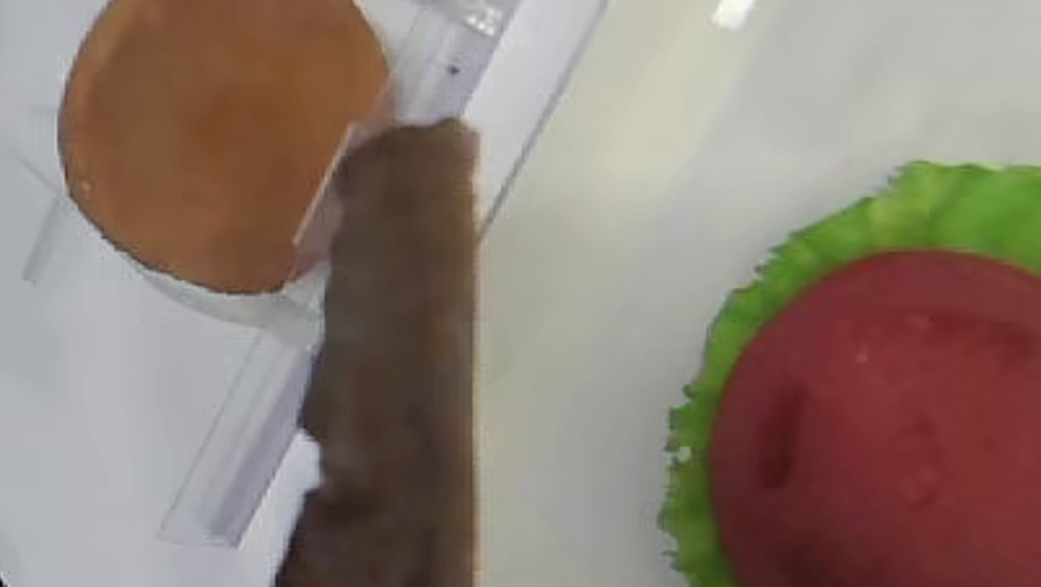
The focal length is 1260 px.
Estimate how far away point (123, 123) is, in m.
0.32
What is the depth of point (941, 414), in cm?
23.0
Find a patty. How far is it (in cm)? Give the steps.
Location: (395, 422)
Endpoints: (284, 561), (473, 561)
Size in the image = 473 − 284 = 189 px
Physical size ≈ 1.6 cm
Depth = focal length × physical size ÷ size in the image = 1260 × 1.6 ÷ 189 = 10.7 cm
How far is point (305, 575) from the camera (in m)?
0.10
